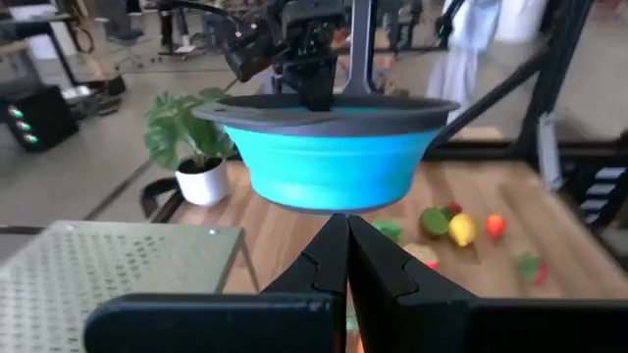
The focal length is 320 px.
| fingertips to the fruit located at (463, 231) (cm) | 44.6 |
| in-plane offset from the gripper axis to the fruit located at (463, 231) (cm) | 21.9 right, 19.0 down |
